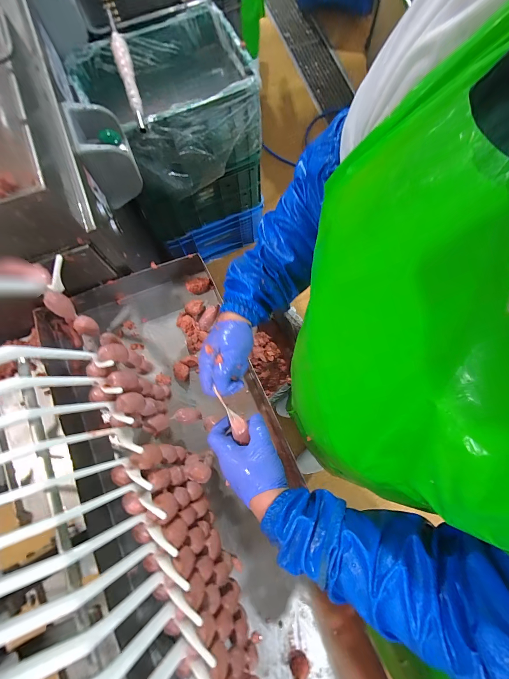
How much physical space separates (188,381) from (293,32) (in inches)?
94.64

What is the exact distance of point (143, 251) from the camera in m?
1.242

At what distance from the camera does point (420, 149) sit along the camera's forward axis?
16.9 centimetres

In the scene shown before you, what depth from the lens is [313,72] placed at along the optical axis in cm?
191.0

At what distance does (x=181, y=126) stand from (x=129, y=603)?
1076mm

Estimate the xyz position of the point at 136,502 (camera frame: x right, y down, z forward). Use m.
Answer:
(-0.148, 0.210, 0.358)

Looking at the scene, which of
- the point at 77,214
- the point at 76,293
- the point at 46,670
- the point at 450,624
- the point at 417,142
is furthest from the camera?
the point at 76,293

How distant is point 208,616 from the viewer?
0.358m

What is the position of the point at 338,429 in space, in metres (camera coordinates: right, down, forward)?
(0.096, 0.104, 0.309)

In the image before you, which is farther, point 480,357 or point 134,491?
point 134,491

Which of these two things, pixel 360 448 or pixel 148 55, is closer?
pixel 360 448

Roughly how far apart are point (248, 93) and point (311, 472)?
4.447ft

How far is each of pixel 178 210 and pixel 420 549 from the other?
1.212 m

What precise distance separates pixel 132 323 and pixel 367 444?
0.647 meters

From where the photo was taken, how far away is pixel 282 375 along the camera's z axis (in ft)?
3.390

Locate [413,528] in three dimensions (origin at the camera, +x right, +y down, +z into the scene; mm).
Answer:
(169, 201, 279)

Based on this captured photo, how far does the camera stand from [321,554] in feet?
0.907

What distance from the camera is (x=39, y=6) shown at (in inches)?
32.72

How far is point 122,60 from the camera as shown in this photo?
2.847ft

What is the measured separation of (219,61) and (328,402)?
4.098ft

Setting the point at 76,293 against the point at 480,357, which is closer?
the point at 480,357

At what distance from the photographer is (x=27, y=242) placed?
54.0 centimetres

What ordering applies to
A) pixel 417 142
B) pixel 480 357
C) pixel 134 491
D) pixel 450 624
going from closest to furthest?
pixel 480 357 → pixel 417 142 → pixel 450 624 → pixel 134 491
